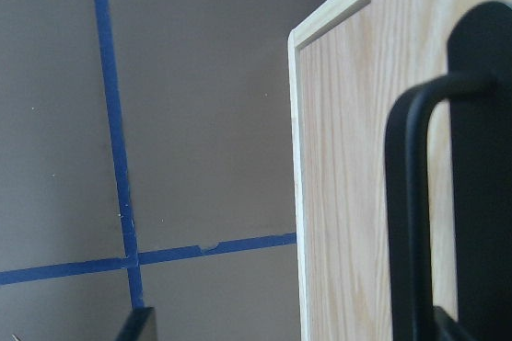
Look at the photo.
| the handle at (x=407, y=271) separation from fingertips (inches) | 2.0 |
